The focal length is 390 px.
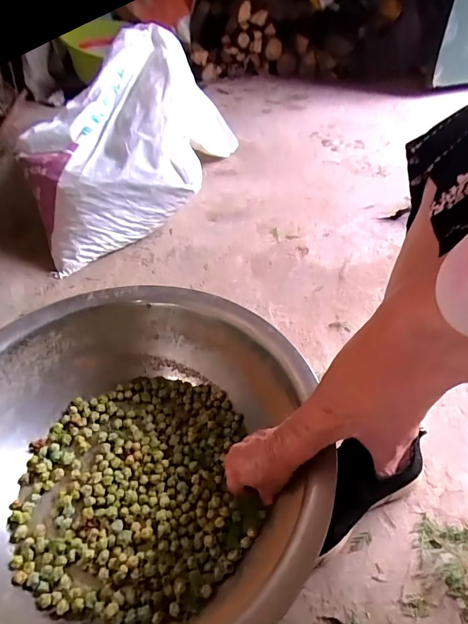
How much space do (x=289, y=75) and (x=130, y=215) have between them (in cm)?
177.3

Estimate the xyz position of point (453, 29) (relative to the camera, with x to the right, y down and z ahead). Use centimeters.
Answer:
(95.1, -122.6, 167.6)

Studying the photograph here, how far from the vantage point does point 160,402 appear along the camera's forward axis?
1.954ft

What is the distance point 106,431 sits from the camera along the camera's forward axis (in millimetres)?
563

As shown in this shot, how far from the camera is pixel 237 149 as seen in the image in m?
1.285

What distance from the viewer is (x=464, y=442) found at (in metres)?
0.565

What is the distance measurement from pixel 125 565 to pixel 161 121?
0.835 metres

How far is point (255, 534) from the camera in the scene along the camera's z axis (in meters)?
0.453

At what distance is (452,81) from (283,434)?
83.02 inches

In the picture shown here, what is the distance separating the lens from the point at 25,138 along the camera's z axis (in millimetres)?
881

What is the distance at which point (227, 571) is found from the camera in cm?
43.6

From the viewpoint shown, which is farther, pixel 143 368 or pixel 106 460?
pixel 143 368

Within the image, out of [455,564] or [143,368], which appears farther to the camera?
[143,368]

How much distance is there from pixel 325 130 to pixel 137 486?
1.463 m

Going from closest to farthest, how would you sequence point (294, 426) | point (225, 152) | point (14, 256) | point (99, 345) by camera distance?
point (294, 426) → point (99, 345) → point (14, 256) → point (225, 152)

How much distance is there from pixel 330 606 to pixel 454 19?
2.152 metres

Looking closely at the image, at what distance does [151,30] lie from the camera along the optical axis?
106.6 cm

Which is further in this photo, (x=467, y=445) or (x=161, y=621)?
(x=467, y=445)

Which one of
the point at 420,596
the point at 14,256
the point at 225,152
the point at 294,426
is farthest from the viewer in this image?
the point at 225,152

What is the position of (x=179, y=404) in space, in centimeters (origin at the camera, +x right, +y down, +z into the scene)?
(-8.5, 14.4, 60.0)

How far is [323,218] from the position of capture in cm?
100.2

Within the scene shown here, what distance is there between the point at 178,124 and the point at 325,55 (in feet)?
5.346

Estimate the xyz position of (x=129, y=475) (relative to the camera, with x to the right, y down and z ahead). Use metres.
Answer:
(-0.139, 0.218, 0.516)
